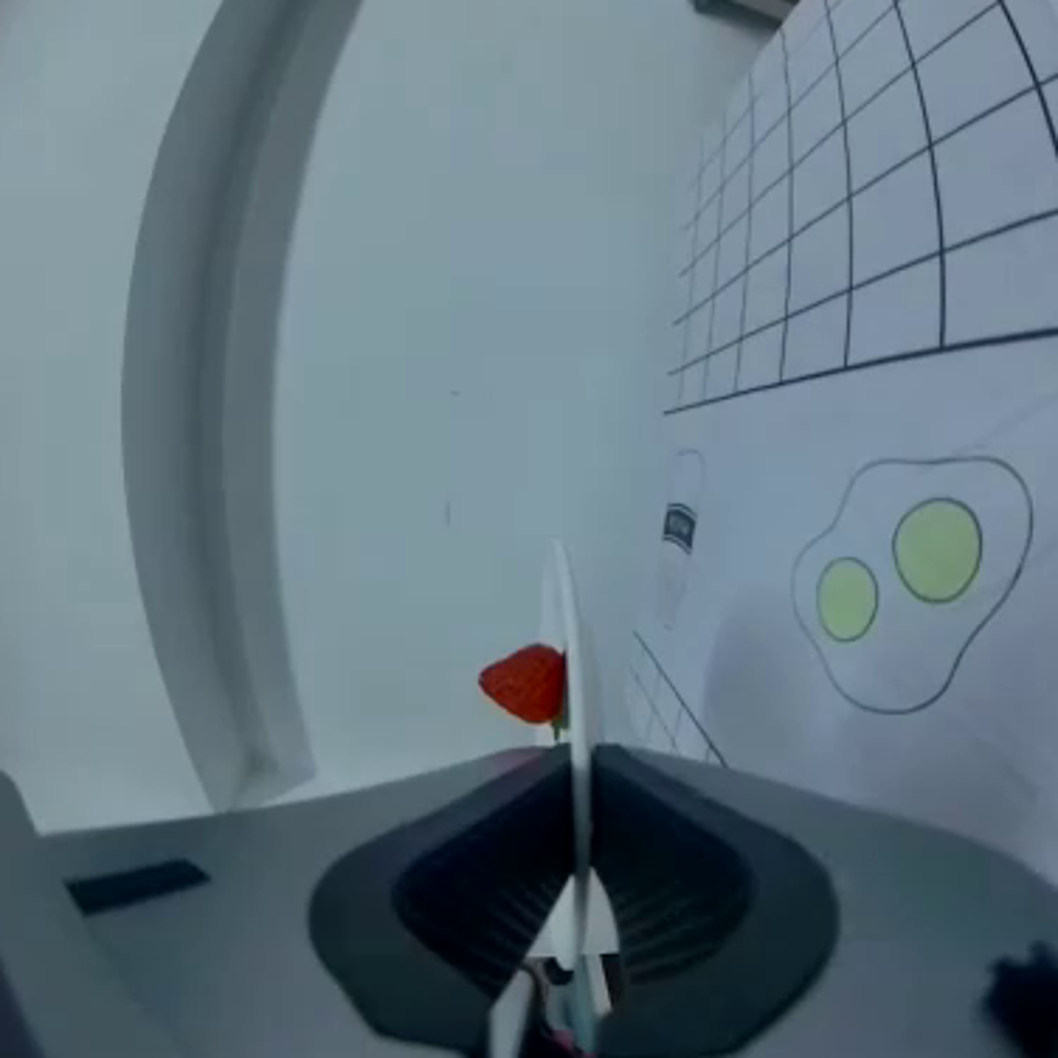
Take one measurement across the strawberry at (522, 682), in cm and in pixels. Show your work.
True size ≈ 2.8 cm
Edges: (519, 718), (526, 648)
Size in pixels = √((526 - 519)² + (718 - 648)²) = 70 px
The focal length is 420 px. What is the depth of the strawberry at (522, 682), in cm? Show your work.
Depth = focal length × true size / size in pixels = 420 × 2.8 / 70 = 16.8 cm
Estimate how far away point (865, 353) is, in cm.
20.8
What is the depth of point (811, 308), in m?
0.255
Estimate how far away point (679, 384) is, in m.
0.501
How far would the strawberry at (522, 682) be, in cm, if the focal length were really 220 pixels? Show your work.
Depth = focal length × true size / size in pixels = 220 × 2.8 / 70 = 8.8 cm
